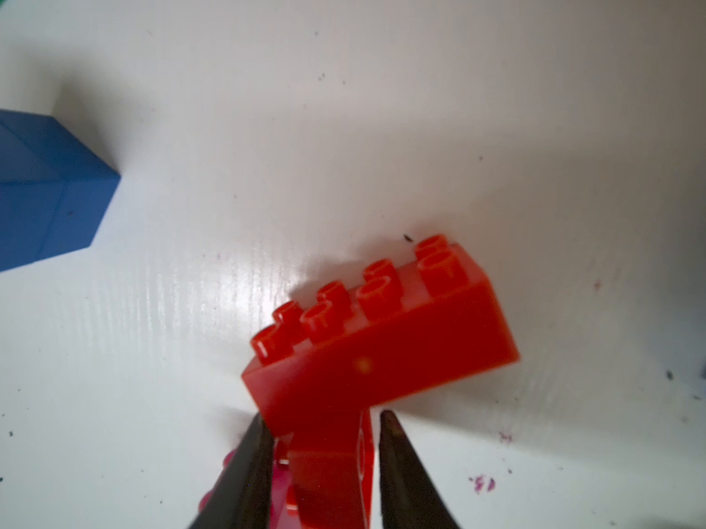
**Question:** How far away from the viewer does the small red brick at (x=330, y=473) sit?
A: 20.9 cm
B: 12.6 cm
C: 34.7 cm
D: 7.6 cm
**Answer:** D: 7.6 cm

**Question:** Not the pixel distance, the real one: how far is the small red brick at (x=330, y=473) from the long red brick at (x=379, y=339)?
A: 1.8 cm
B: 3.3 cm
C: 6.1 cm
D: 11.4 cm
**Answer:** B: 3.3 cm

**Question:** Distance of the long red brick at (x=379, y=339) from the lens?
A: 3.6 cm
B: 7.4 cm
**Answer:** B: 7.4 cm

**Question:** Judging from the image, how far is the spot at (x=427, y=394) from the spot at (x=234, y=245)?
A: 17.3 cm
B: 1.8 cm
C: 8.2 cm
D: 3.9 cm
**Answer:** C: 8.2 cm

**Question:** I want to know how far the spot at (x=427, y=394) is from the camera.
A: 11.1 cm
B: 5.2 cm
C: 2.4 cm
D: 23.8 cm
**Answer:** A: 11.1 cm

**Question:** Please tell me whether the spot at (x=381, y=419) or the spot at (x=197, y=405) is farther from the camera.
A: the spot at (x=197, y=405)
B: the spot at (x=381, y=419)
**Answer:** A: the spot at (x=197, y=405)

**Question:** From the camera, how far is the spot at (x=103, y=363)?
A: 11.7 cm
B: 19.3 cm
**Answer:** A: 11.7 cm

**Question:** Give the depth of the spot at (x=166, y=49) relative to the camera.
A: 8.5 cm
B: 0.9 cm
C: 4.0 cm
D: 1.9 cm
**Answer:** A: 8.5 cm

